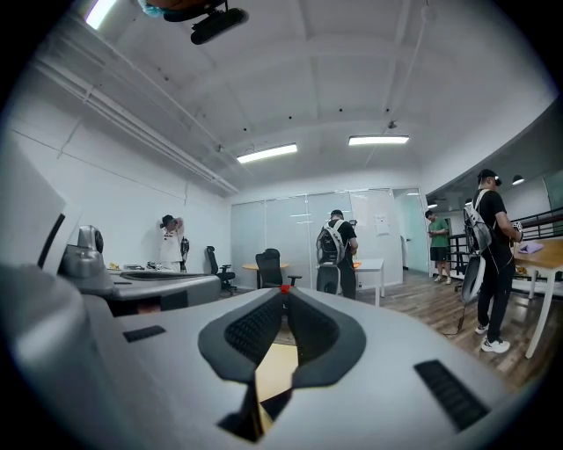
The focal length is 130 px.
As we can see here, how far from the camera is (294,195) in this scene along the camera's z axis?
10.651 feet

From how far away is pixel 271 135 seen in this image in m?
2.52

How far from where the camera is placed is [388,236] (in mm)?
2577

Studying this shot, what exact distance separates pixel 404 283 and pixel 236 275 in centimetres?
412.0

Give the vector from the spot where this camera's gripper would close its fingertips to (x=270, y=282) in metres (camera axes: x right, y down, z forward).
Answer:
(-0.209, 0.780, 1.700)

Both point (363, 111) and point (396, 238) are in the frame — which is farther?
point (396, 238)

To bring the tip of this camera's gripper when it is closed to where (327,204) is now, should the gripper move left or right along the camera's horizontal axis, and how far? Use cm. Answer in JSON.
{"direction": "right", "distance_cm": 99.0}

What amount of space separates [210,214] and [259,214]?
1267 millimetres

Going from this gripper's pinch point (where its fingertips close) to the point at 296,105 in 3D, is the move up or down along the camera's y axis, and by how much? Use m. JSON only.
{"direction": "up", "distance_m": 2.318}

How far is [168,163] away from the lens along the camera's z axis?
6.628 feet

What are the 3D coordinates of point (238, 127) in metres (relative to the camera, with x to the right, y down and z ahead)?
(-1.020, -2.110, 2.440)

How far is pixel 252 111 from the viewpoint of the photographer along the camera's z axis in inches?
82.67

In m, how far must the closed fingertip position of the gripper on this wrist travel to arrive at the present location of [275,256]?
1.98

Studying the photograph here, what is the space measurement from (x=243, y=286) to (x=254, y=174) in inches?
120.73

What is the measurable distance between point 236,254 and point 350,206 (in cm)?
310.2

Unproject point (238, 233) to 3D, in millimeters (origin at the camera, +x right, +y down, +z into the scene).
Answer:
(-1252, 238, 3441)

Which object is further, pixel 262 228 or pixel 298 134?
pixel 262 228

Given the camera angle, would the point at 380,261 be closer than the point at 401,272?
Yes

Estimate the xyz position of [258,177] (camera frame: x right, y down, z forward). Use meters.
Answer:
(-0.769, -1.306, 3.572)

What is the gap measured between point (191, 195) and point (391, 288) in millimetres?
4794

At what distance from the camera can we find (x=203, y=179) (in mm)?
2937

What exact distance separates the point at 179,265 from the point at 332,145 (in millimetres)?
3976

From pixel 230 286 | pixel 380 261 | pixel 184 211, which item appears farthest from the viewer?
pixel 230 286

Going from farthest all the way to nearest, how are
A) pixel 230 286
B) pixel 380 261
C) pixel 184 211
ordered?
pixel 230 286
pixel 184 211
pixel 380 261

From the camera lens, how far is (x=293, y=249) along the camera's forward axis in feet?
9.96

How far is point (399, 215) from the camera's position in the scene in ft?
9.72

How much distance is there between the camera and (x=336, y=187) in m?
3.03
